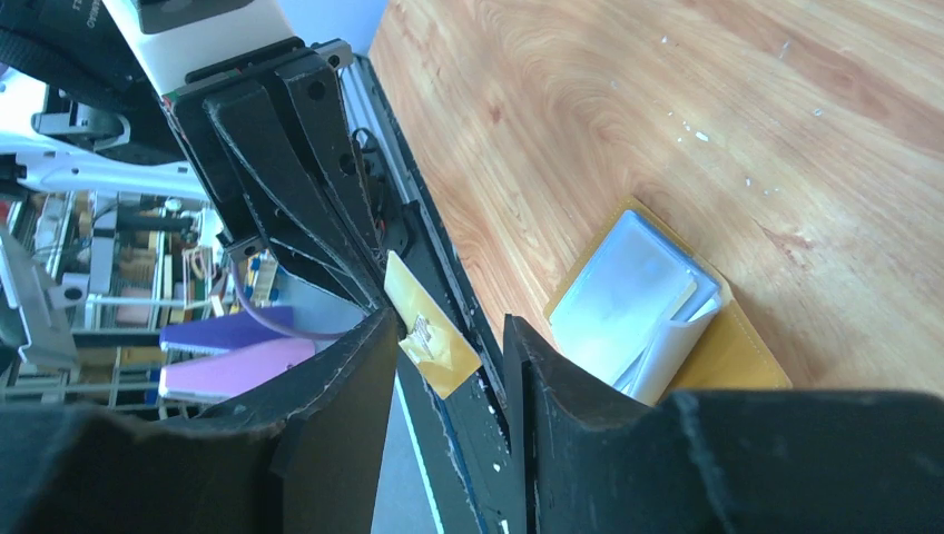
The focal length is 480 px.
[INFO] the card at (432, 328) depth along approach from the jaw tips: 0.02 m.
